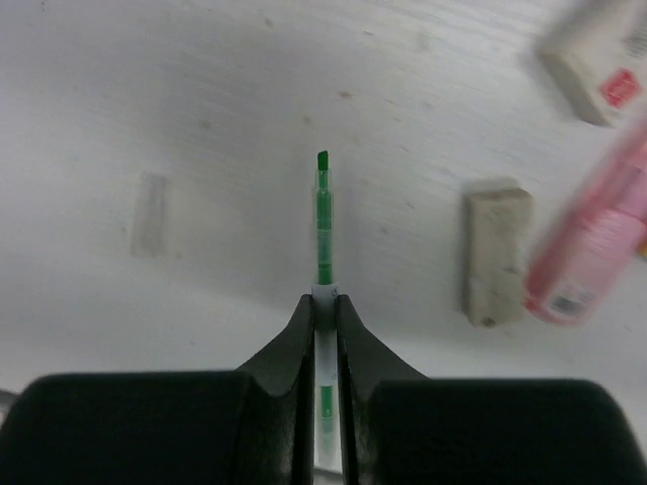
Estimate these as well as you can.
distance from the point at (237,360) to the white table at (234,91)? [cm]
Best guess: 11.8 centimeters.
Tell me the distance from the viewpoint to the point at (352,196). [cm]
It's 15.0 centimeters away.
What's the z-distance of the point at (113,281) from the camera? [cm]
Somewhere near 17.0 centimeters.
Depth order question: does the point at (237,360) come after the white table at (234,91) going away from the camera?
yes
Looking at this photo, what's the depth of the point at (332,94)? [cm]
Looks like 13.5 centimeters.
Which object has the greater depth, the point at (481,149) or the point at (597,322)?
The point at (597,322), I'd say.
